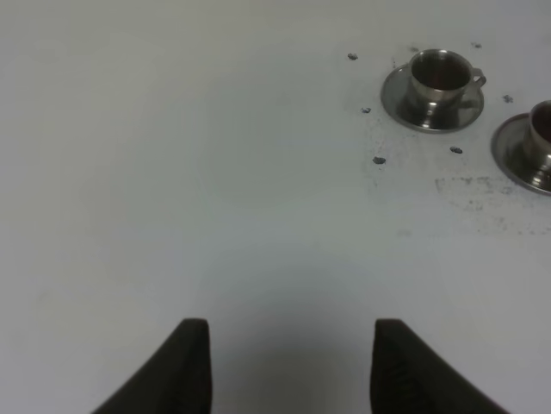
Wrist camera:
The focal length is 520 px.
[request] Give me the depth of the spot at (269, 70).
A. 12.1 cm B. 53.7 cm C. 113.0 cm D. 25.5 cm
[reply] B
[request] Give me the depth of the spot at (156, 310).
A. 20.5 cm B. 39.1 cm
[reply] B
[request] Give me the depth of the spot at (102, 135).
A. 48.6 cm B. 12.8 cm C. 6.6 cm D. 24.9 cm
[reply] A
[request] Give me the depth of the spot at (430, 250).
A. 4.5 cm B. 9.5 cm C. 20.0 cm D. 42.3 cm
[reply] D
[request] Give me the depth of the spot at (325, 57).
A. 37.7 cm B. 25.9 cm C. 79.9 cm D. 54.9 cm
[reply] D
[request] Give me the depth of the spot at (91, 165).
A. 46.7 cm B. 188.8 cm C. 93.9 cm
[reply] A
